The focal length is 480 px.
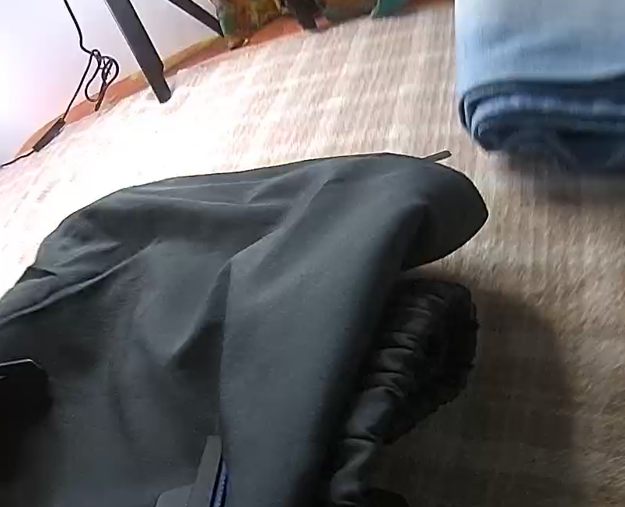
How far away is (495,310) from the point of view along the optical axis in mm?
163

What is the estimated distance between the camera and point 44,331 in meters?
0.183

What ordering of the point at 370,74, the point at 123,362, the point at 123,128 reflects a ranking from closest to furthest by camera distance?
the point at 123,362, the point at 370,74, the point at 123,128

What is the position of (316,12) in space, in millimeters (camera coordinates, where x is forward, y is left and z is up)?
(395, -8, 218)

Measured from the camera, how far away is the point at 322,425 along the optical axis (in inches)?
3.26

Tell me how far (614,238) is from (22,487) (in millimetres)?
255

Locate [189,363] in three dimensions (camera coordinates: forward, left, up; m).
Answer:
(0.146, 0.039, -0.034)

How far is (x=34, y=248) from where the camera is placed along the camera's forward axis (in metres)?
0.361

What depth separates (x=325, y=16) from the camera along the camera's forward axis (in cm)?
39.7

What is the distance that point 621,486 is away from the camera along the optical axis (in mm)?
108

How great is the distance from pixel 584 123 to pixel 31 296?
0.250 m

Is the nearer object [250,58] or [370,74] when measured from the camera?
[370,74]

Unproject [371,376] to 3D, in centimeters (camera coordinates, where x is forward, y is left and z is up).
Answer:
(9.1, -1.2, -2.4)

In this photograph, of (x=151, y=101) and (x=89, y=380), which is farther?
(x=151, y=101)

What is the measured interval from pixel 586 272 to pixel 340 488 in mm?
130

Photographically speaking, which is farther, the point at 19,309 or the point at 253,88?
the point at 253,88

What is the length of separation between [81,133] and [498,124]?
471 millimetres

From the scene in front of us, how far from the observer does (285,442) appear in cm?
8.2

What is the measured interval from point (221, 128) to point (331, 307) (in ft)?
0.875

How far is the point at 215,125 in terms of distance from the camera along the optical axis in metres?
0.344

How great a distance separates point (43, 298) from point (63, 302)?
11 millimetres

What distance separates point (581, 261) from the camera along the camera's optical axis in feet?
0.526

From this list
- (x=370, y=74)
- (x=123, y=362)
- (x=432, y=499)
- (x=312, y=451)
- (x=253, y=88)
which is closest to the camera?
(x=312, y=451)
